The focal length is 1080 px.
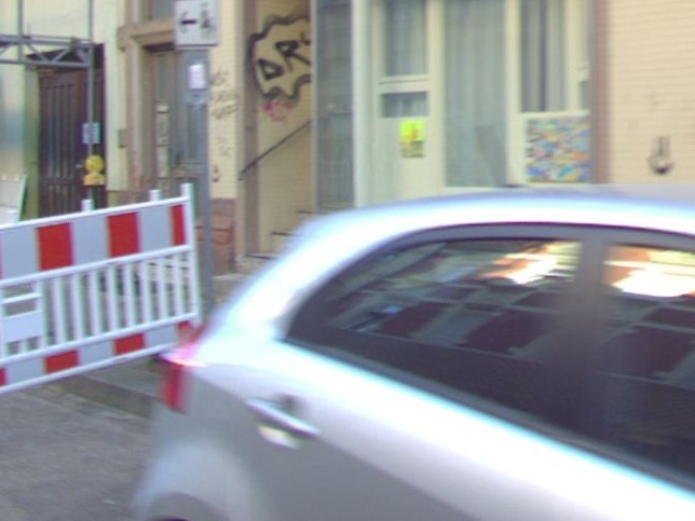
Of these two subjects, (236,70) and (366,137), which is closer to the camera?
(366,137)

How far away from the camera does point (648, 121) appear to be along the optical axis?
6.74 meters

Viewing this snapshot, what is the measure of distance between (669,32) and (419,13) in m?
3.50

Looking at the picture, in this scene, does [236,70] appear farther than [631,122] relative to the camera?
Yes

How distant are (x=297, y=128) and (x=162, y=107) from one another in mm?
2075

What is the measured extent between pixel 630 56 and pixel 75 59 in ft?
32.1

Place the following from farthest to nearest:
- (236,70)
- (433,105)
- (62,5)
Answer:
(62,5) → (236,70) → (433,105)

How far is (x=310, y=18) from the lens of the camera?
10.9 meters

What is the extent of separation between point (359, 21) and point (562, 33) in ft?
9.34

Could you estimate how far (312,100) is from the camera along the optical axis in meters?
11.1

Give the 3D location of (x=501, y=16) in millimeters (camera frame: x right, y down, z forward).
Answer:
(1271, -1967, 8835)

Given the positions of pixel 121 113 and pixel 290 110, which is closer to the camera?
pixel 290 110

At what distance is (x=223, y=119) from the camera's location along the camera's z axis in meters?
10.9

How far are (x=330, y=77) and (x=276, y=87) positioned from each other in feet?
2.43

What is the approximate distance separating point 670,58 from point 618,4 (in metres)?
0.56

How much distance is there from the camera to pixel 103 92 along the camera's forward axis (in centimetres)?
1316

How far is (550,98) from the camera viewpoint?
27.7 ft

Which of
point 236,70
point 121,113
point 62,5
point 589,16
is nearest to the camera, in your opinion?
point 589,16

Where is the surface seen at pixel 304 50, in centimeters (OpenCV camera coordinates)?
(-41, -204, 1093)

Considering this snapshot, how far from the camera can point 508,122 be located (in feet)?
29.3

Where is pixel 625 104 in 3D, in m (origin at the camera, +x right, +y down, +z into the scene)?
(1.82, -0.99, 6.89)

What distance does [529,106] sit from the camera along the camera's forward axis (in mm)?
8608

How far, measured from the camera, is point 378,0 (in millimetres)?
9919
